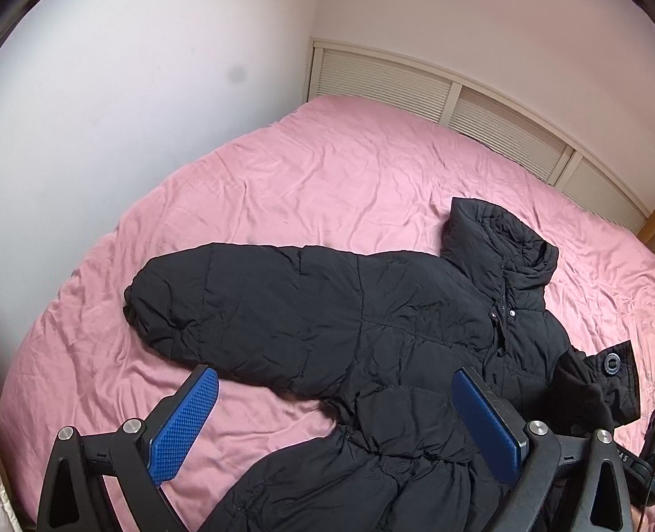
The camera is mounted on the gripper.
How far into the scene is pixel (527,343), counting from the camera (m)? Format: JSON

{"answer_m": 0.386}

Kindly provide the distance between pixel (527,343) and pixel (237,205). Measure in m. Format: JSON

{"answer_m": 0.608}

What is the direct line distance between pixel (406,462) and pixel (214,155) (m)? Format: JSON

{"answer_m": 0.749}

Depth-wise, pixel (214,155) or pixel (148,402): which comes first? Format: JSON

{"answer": "pixel (148,402)"}

